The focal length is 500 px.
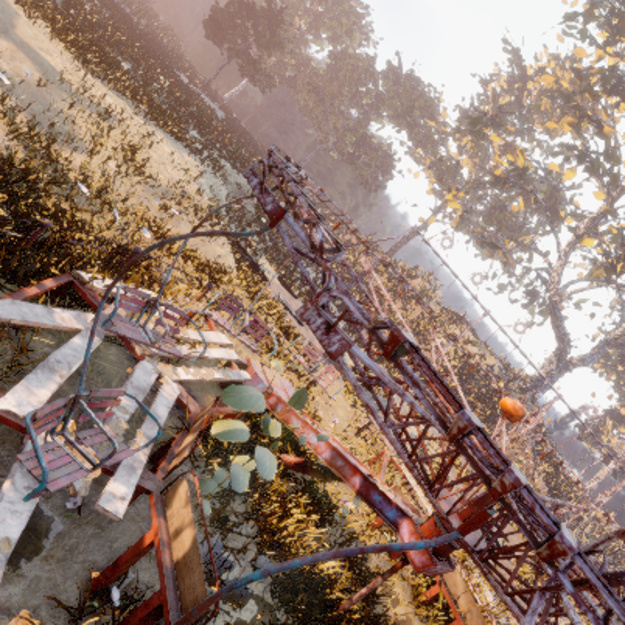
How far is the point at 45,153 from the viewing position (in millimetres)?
10986

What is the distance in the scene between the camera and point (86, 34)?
1989 centimetres

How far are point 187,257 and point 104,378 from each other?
686 cm

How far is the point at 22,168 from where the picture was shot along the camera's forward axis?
9.32 metres

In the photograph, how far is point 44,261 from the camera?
836cm

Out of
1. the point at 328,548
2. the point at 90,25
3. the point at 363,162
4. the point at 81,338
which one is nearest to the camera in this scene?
the point at 81,338

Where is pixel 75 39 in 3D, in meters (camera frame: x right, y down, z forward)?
(-7.48, -8.67, 17.80)

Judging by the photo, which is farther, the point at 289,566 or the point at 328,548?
the point at 328,548

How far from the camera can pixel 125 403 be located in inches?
240

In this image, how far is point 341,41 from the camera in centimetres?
6371

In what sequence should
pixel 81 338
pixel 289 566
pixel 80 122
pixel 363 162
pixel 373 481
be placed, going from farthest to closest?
pixel 363 162, pixel 80 122, pixel 373 481, pixel 81 338, pixel 289 566

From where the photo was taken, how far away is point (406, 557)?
256 inches

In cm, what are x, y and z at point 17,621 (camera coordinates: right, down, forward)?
(-269, 286, 467)

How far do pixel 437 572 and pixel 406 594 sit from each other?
3.64 meters

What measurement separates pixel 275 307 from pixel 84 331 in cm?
1012

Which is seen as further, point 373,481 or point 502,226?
point 502,226

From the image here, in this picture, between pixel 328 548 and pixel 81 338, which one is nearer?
pixel 81 338

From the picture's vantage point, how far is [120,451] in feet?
14.9

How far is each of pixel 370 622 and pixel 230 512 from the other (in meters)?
2.90

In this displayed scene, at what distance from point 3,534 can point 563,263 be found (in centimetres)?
3789

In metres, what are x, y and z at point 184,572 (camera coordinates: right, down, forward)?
(-1.19, 2.46, 4.63)

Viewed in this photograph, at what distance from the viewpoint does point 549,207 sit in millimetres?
53785

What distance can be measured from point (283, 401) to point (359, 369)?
160 inches
